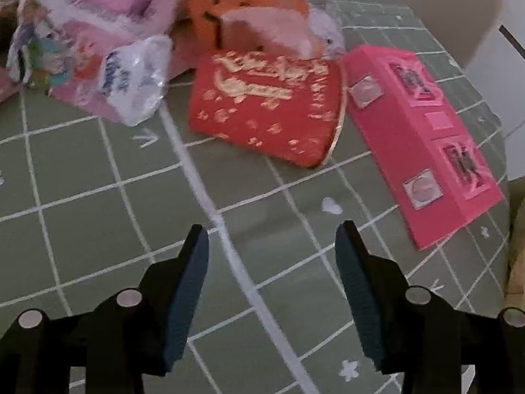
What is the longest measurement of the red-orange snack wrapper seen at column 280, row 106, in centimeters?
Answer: approximately 8.4 centimeters
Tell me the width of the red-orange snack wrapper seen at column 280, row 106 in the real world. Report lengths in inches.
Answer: approximately 2.2 inches
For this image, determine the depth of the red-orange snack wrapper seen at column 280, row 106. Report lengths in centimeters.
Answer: approximately 18.4 centimeters
